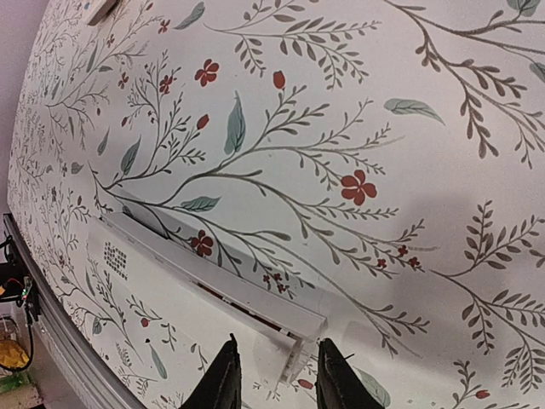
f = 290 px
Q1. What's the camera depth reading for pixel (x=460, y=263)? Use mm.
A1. Around 94 millimetres.

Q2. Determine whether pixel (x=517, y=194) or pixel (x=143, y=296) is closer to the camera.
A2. Pixel (x=517, y=194).

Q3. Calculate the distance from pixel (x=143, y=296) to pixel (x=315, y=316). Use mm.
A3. Estimated: 89 millimetres.

